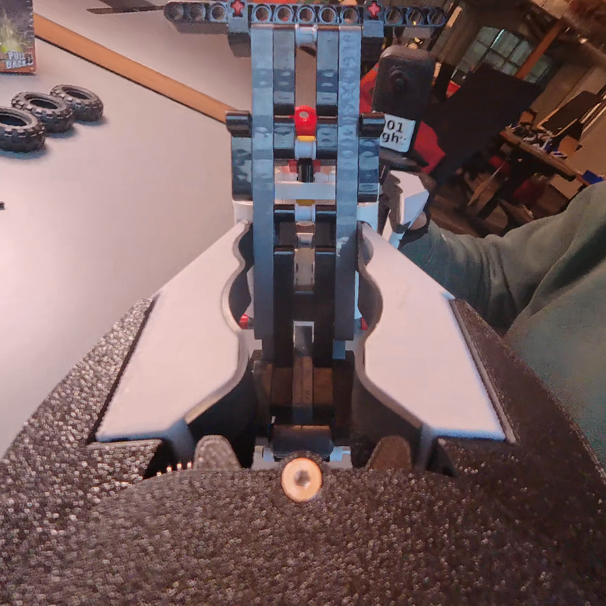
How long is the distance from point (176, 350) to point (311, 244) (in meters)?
0.071

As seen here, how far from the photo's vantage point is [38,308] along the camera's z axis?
9.86 inches

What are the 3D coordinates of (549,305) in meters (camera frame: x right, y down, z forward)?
(0.231, -0.001, 0.318)

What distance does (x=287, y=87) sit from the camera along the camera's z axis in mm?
115

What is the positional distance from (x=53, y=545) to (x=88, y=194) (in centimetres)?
37.1

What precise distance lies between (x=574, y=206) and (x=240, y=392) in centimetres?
44.5

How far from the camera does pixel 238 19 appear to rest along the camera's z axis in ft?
0.362

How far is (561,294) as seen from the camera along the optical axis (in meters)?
0.336

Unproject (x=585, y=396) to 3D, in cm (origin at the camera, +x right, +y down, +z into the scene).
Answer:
(20.3, 6.4, 25.1)

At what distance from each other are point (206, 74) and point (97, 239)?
51.4 centimetres

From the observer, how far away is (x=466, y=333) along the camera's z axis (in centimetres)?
8.5

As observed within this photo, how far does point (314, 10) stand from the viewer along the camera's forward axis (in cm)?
10.8

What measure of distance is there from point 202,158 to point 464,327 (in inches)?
19.37

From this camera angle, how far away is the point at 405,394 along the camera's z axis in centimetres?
7.2

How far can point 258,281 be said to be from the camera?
5.34 inches

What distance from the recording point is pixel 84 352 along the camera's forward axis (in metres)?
0.246

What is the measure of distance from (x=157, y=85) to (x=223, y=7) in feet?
1.858

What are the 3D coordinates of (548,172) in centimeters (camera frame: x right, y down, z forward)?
(240.7, -130.3, 316.0)
